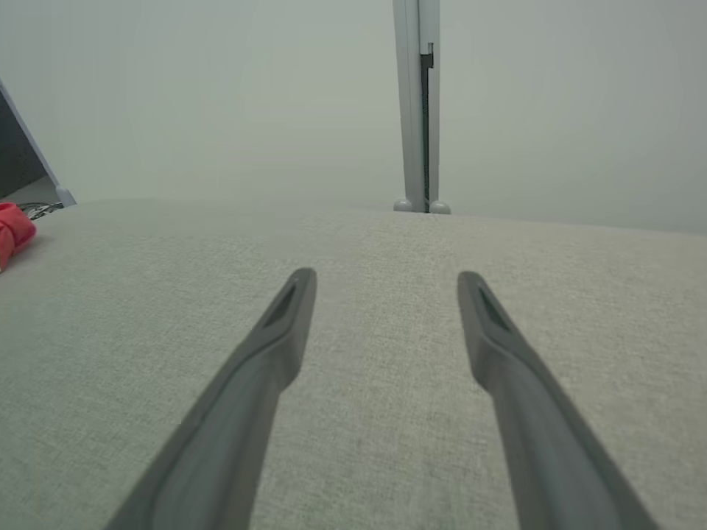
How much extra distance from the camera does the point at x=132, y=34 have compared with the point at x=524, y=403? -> 63.1 cm
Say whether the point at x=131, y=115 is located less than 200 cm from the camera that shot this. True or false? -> True
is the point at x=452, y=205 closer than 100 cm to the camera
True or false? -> True
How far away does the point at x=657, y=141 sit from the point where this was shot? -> 46.4 cm
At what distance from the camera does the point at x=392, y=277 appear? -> 28.4 cm
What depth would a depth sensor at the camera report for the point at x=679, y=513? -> 12.9 cm
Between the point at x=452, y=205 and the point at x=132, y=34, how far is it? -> 68.3 cm
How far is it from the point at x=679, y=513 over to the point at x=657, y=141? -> 53.2 cm
